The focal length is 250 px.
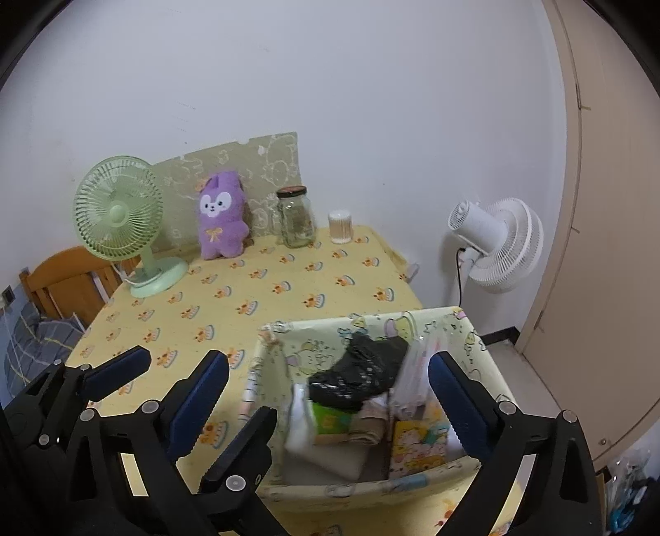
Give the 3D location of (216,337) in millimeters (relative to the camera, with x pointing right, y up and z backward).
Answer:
(-172, -85, -359)

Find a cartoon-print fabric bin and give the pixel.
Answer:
[363, 487]

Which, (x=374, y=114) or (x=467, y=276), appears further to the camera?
(x=467, y=276)

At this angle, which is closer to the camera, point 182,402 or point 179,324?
point 182,402

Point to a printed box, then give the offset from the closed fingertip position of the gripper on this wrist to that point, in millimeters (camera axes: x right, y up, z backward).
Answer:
(416, 445), offset (68, -91, -31)

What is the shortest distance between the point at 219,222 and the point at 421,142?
0.578 meters

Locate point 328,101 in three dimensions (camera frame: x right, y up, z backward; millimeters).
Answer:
(2, 460, -526)

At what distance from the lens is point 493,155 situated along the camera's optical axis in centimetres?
62.2

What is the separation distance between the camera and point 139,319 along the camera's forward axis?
405 mm

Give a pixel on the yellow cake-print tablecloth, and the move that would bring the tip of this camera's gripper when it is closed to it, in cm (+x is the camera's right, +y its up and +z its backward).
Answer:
(288, 285), offset (-7.4, 3.2, -33.9)

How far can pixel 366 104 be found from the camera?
53.7 centimetres

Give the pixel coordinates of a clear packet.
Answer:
[414, 379]

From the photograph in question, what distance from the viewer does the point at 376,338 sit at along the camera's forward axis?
233mm

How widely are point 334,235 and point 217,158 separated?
377mm

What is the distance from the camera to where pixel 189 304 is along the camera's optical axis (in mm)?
440

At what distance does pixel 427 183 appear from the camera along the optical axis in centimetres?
66.6

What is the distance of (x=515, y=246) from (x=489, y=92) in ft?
1.663

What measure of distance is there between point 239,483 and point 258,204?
67.3 cm

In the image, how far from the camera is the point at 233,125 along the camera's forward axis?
1.737ft

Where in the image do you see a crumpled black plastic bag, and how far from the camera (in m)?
(363, 371), 0.180 m

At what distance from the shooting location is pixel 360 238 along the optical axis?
621 millimetres

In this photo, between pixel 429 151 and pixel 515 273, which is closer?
pixel 515 273
